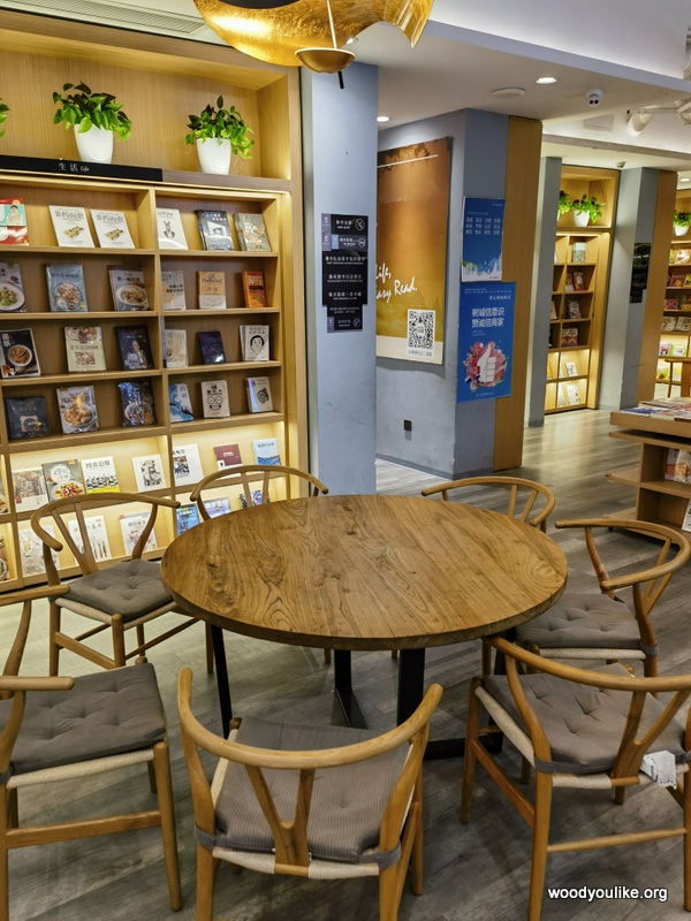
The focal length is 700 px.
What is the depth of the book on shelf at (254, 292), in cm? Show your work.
Opposite edges: (252, 271), (256, 308)
Real size: about 22.8 cm
Size in the image = sqrt((256 - 252)^2 + (308 - 271)^2) = 37 px
Depth = focal length * real size / size in the image = 700 * 22.8 / 37 = 431.4 cm
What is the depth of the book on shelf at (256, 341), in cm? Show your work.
Opposite edges: (254, 325), (254, 362)
Real size: about 22.5 cm
Size in the image = 362 - 325 = 37 px
Depth = focal length * real size / size in the image = 700 * 22.5 / 37 = 425.7 cm
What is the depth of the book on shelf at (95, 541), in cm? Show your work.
Opposite edges: (89, 516), (98, 562)
Real size: about 25.5 cm
Size in the image = sqrt((98 - 89)^2 + (562 - 516)^2) = 47 px
Depth = focal length * real size / size in the image = 700 * 25.5 / 47 = 379.8 cm
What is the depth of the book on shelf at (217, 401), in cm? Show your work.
Opposite edges: (215, 380), (215, 419)
Real size: about 23.4 cm
Size in the image = 419 - 380 = 39 px
Depth = focal length * real size / size in the image = 700 * 23.4 / 39 = 420.0 cm
